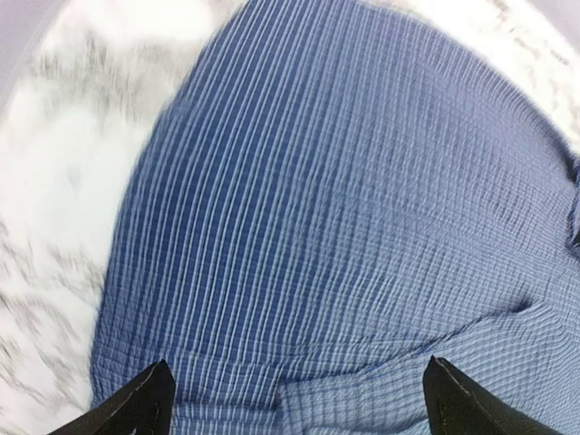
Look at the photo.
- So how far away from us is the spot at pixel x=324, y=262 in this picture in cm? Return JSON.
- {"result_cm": 18}
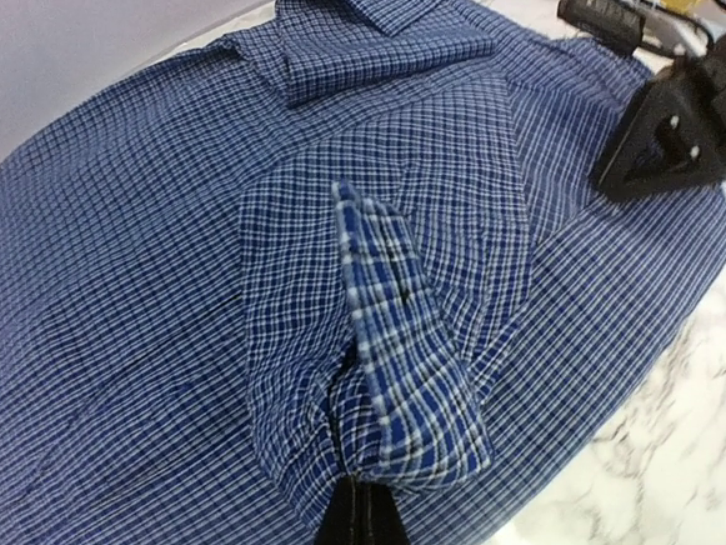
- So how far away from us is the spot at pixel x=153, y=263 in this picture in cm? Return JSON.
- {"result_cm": 24}
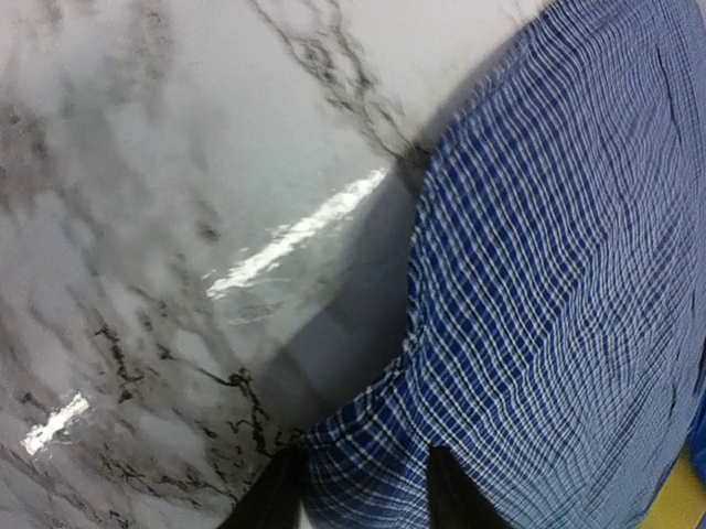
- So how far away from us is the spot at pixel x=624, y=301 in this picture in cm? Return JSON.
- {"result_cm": 16}
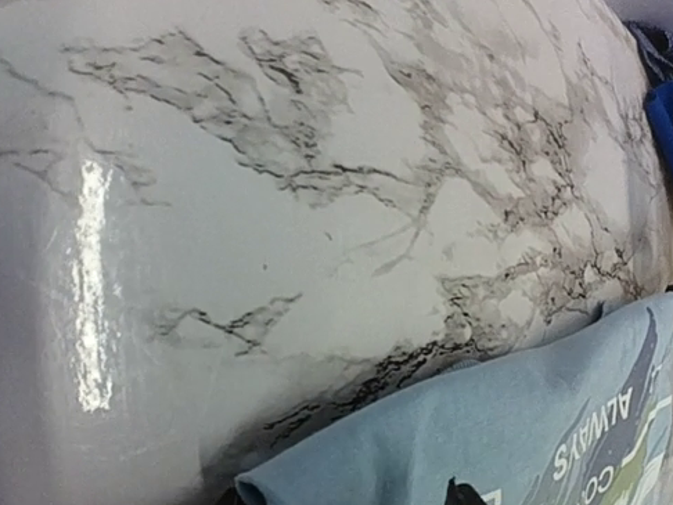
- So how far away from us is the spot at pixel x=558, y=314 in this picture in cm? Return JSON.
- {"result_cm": 19}
